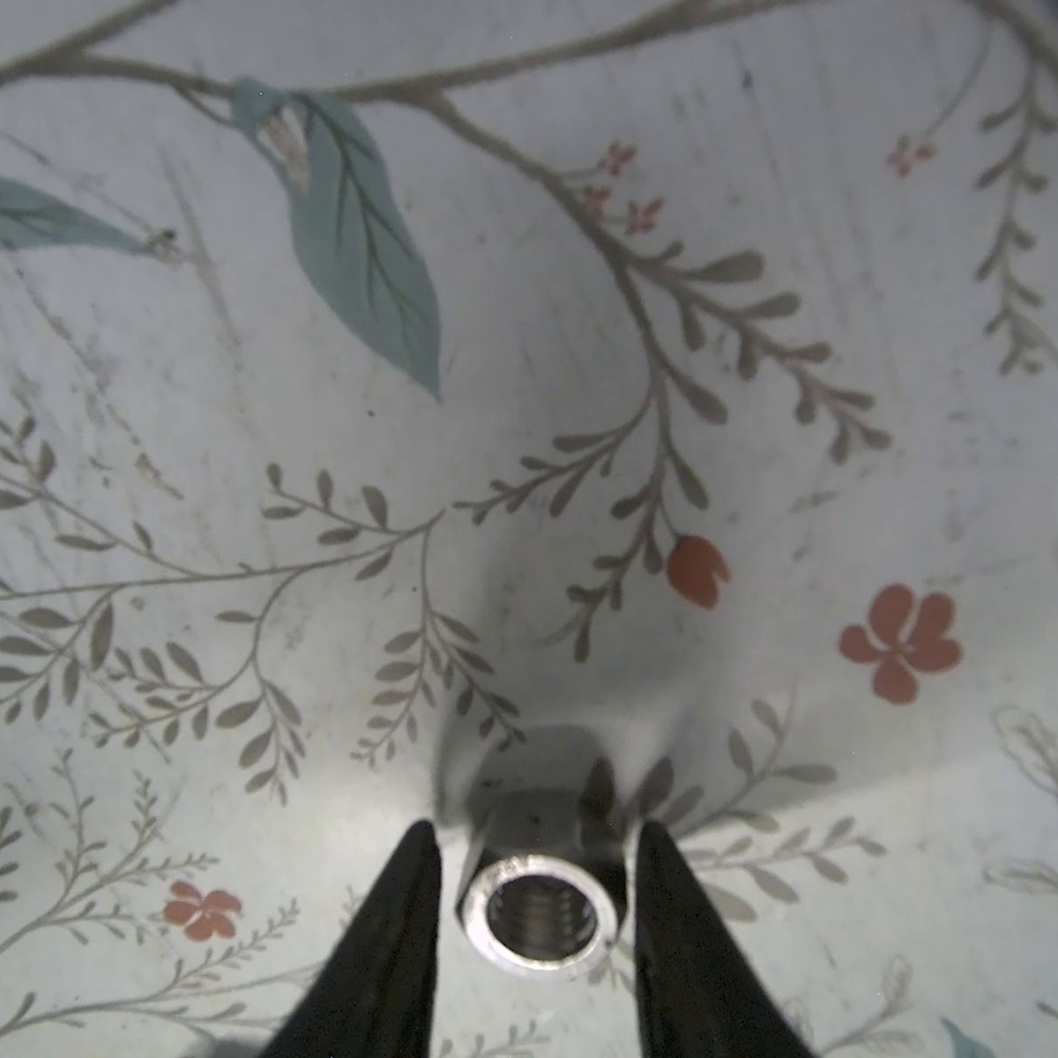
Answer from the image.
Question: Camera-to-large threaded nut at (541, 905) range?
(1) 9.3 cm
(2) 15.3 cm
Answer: 1

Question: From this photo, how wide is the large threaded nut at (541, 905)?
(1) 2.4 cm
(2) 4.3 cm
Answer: 1

